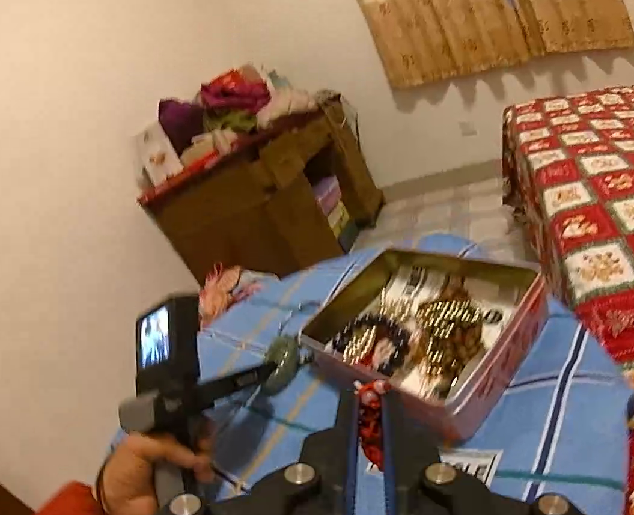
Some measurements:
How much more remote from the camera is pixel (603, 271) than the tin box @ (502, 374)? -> 0.2 feet.
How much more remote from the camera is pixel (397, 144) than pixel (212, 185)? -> 2.8 feet.
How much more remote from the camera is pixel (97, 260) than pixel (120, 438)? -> 2.7 feet.
